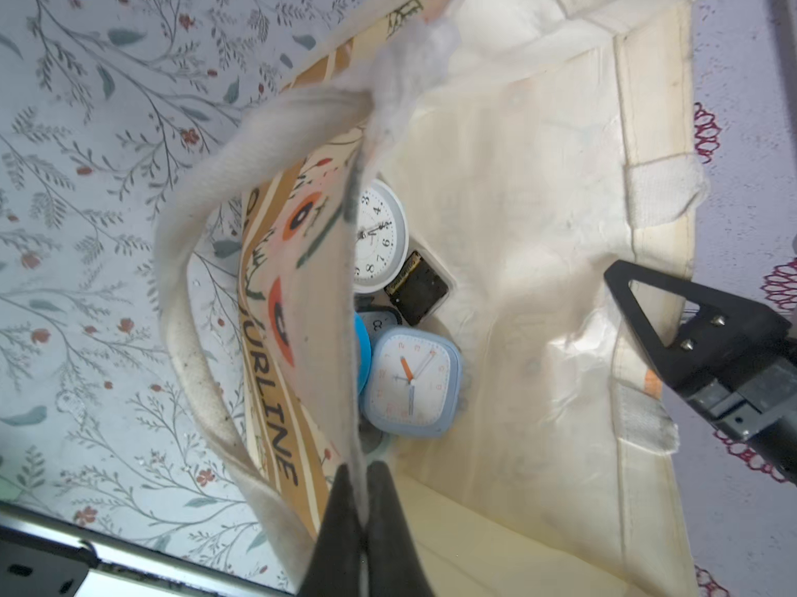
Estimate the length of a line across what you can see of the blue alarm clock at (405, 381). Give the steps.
True span ≈ 8.3 cm
Edge pixels: (370, 374), (457, 392)
Span in pixels = √((457 − 370)² + (392 − 374)²) = 89 px
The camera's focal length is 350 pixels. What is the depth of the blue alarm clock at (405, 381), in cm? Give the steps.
Distance from the camera = focal length × true span ÷ span in pixels = 350 × 8.3 ÷ 89 = 32.6 cm
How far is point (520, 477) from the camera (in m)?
0.29
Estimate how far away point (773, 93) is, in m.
0.44
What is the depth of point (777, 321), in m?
0.20
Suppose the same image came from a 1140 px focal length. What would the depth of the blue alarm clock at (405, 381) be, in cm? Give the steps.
Distance from the camera = focal length × true span ÷ span in pixels = 1140 × 8.3 ÷ 89 = 106.3 cm
